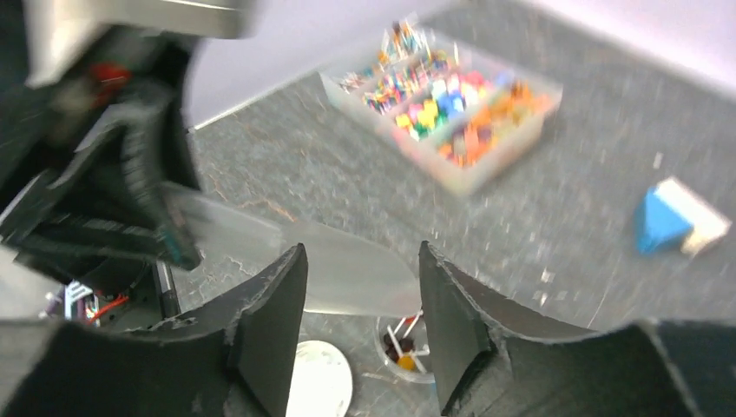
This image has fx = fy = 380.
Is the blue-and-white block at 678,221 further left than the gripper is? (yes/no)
no

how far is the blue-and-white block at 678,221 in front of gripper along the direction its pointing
approximately 0.129 m

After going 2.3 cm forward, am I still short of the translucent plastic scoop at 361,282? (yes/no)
yes

